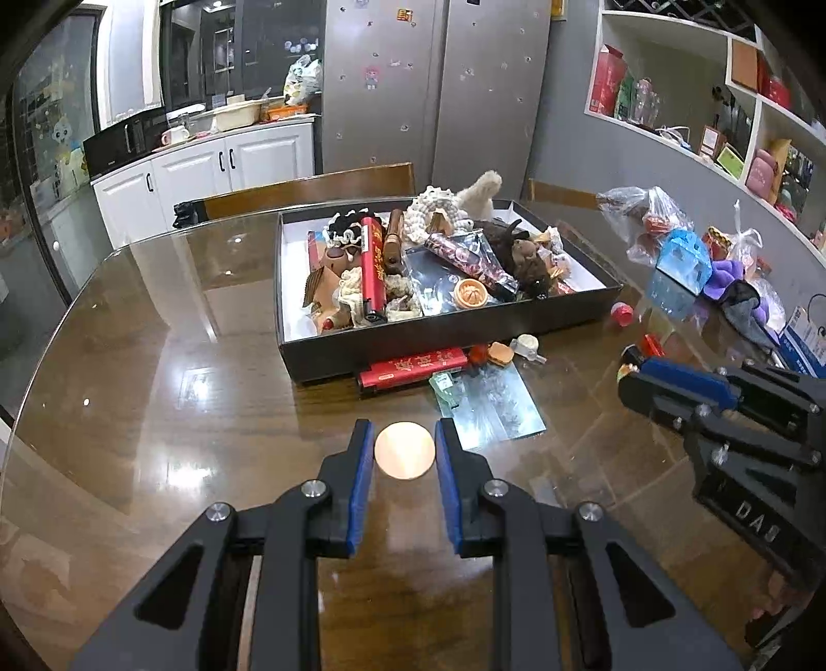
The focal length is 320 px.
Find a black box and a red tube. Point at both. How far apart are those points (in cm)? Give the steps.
Black box: at (449, 338), depth: about 22.3 cm
Red tube: at (413, 368), depth: about 21.4 cm
Difference in the image plane: about 3.3 cm
Depth difference = 22.3 - 21.4 = 0.9 cm
Total distance = sqrt(difference in the image plane^2 + depth difference^2) = sqrt(3.3^2 + 0.9^2) = 3.4 cm
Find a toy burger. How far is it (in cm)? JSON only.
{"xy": [501, 354], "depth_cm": 23.4}
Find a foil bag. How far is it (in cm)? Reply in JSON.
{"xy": [491, 408], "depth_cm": 21.2}
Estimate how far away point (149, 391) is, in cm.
19.5
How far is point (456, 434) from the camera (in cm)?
11.0
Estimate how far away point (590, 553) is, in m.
0.051
